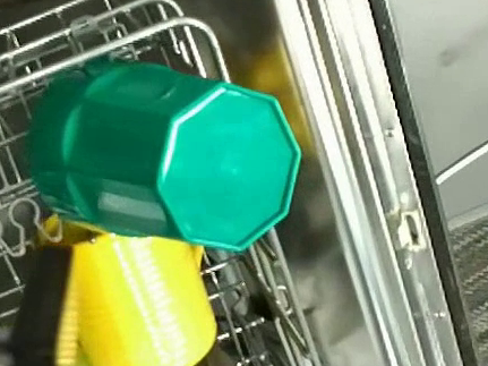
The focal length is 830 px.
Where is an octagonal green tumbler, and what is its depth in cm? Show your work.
Position in the image: (164, 149)
Edges: (144, 235), (181, 72)
Size in pixels = sqrt((181 - 144)^2 + (235 - 72)^2) = 167 px
True size: about 6.8 cm
Distance from the camera = focal length * true size / size in pixels = 830 * 6.8 / 167 = 33.8 cm
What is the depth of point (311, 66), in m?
0.563
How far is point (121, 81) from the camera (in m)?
0.362
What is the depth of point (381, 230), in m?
0.612
